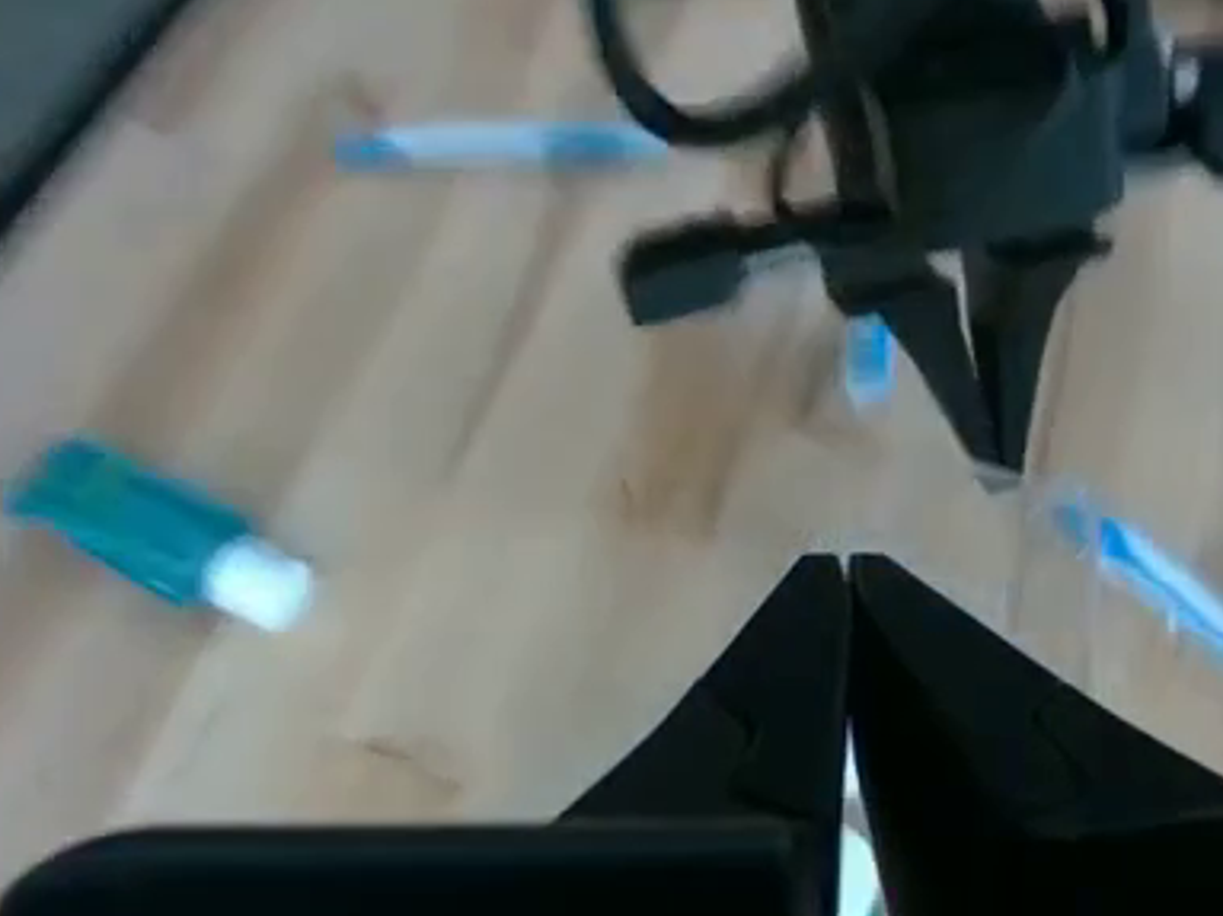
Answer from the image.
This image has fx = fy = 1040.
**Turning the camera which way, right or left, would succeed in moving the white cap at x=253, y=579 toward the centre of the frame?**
left

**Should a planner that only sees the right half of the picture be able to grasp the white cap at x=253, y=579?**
no

